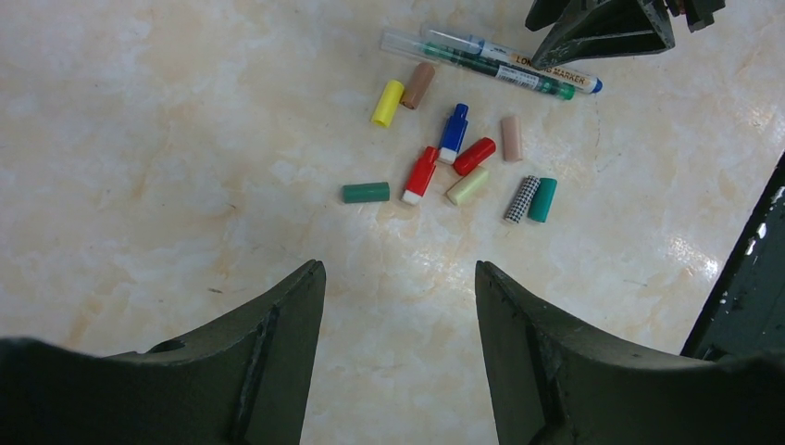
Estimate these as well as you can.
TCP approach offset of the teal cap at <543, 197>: 112 mm
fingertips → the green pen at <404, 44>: 192 mm
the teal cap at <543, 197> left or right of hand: Right
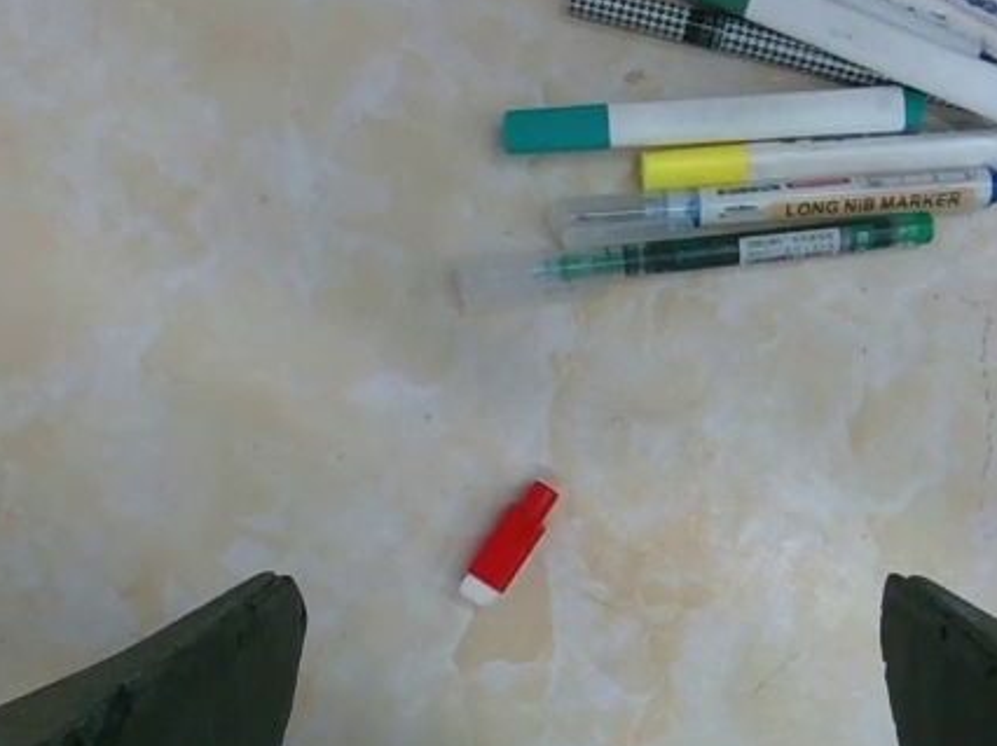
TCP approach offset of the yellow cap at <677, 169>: 174 mm
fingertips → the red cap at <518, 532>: 151 mm
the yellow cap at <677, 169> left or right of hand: Right
